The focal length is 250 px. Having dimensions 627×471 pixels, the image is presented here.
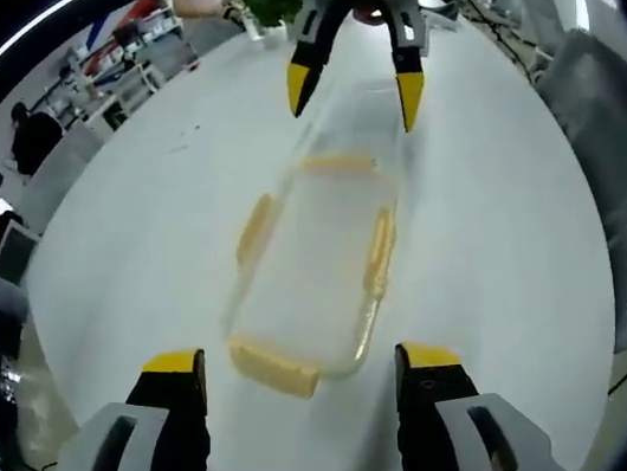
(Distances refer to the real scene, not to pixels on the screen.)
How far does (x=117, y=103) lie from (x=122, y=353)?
2.880 metres

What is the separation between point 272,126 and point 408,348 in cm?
30.4

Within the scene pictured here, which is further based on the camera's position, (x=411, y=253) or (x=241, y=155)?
(x=241, y=155)

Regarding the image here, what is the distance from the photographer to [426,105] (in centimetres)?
26.7

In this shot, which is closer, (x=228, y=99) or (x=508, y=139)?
(x=508, y=139)

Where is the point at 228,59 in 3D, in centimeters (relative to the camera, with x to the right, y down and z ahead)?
(-27.0, -57.8, 64.4)

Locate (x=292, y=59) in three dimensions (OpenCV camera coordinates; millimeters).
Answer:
(-16, -152, 179)

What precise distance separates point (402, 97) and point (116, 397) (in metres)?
0.379

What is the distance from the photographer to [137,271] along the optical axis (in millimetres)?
233

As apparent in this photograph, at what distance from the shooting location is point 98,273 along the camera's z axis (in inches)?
9.93

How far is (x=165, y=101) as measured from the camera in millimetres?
594

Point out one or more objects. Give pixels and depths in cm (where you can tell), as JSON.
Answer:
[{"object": "near-end latch", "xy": [271, 368], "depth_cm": 14.8}, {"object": "mesh chair", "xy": [614, 161]}, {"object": "white table", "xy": [152, 244], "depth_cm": 24.9}, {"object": "clear plastic container", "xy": [312, 262]}, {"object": "side latches", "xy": [380, 253], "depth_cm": 15.2}]

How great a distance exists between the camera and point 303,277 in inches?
7.29

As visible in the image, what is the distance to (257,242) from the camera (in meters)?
0.213

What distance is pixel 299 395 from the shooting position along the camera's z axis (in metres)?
0.140

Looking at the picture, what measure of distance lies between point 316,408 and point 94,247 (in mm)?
396

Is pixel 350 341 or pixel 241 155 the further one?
pixel 241 155

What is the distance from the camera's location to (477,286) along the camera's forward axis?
0.149 metres
